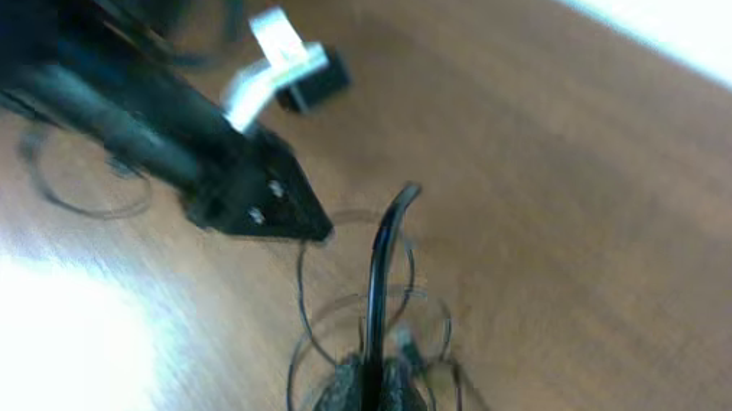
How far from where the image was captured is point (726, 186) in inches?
16.25

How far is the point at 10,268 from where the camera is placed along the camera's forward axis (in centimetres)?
52.3

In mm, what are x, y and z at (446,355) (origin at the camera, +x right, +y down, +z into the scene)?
(68, 126, 391)

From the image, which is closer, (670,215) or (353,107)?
(670,215)

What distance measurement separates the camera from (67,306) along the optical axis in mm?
486

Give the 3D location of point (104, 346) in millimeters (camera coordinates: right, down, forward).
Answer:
(-253, 137, 456)

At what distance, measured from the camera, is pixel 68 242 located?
1.722 feet

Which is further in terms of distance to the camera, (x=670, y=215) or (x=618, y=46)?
(x=618, y=46)

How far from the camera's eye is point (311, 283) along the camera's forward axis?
446mm

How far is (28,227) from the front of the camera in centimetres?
54.8

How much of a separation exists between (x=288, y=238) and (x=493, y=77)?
0.322 m

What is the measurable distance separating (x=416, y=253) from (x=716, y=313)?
24.9cm

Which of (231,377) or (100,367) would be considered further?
(100,367)

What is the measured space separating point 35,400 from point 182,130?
35.9 centimetres

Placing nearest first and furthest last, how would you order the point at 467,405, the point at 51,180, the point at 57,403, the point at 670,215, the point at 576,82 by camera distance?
1. the point at 467,405
2. the point at 670,215
3. the point at 57,403
4. the point at 576,82
5. the point at 51,180

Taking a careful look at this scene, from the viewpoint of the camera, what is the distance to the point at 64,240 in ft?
1.734

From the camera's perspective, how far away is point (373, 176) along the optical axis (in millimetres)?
490

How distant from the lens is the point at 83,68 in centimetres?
21.6

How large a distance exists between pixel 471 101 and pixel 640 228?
0.213 m

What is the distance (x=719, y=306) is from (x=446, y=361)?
22.4 cm

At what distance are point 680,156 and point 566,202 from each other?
0.391ft

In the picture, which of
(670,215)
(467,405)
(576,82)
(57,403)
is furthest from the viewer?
(576,82)

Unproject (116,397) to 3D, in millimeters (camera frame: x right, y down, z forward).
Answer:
(-228, 175, 429)
